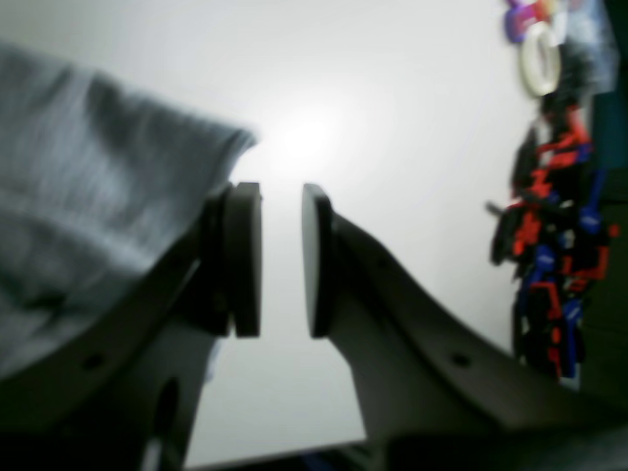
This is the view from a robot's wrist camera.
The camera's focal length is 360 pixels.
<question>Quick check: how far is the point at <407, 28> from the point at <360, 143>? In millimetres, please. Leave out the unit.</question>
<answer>168</answer>
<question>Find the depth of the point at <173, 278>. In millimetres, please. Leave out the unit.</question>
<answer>75</answer>
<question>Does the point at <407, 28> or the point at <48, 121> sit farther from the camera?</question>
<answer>point at <407, 28></answer>
